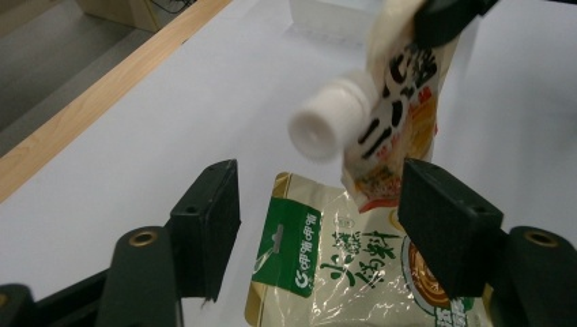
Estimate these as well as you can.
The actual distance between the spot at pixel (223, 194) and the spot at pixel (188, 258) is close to 20 millimetres.
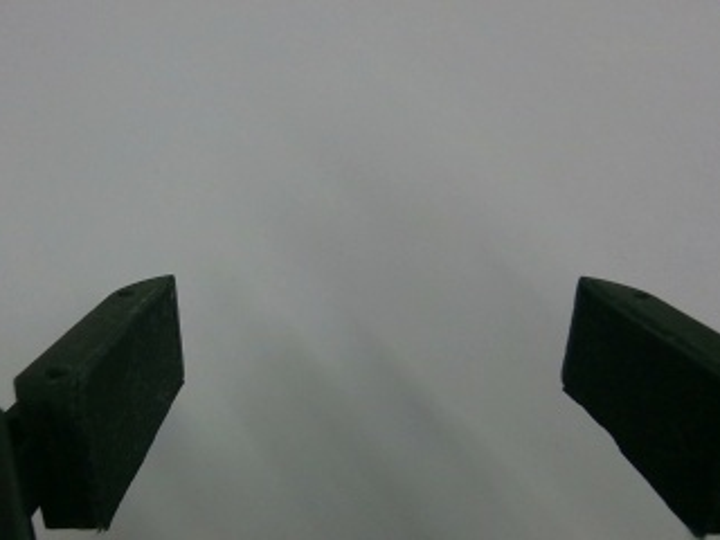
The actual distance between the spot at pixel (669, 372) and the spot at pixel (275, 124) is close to 136 millimetres.
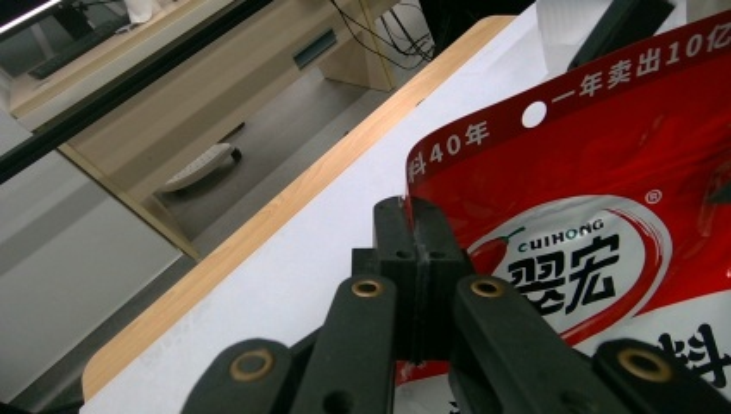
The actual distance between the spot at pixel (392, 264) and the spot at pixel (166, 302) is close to 467 millimetres.
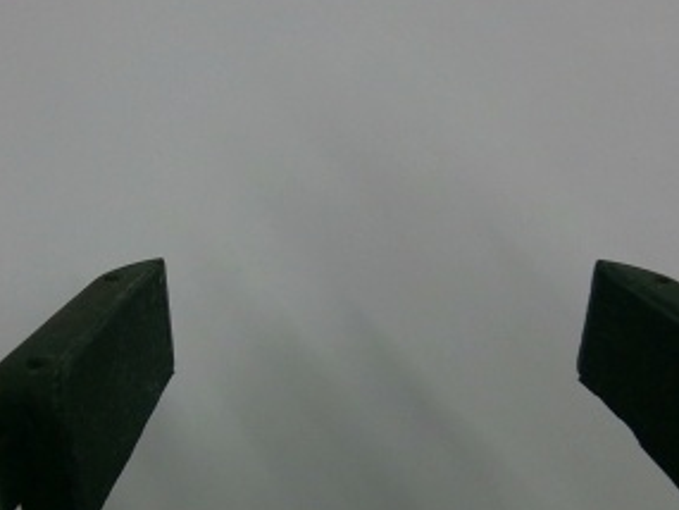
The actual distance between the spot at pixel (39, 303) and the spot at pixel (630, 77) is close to 241 millimetres.
